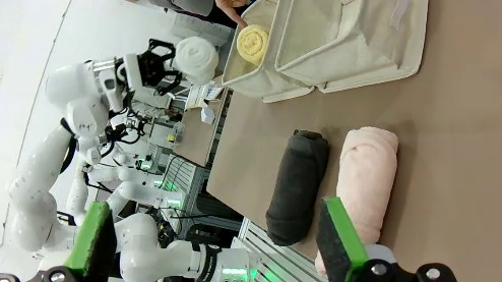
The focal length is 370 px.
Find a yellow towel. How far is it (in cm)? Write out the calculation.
Pixel: (252, 43)
Opposite edges: (246, 60), (257, 26)
Span in the image = sqrt((257 - 246)^2 + (60 - 26)^2) = 36 px
Physical span ≈ 7.8 cm
Distance = focal length * physical span / span in the image = 370 * 7.8 / 36 = 80.2 cm
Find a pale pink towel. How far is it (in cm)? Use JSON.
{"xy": [367, 170], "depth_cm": 45.9}
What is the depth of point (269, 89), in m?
0.86
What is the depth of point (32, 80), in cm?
418.2
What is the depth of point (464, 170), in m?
0.37
